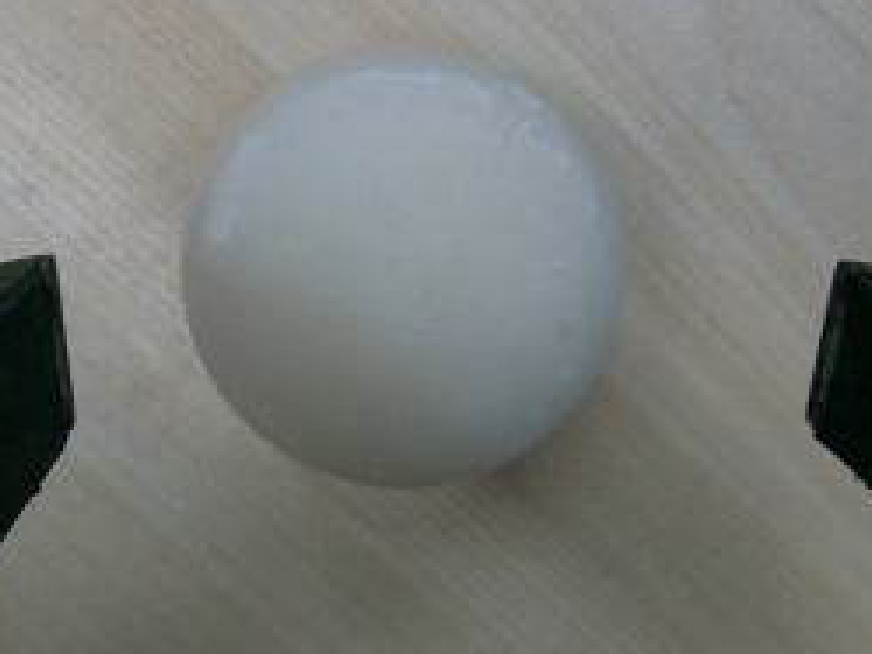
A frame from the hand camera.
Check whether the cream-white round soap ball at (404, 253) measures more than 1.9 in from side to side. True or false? True.
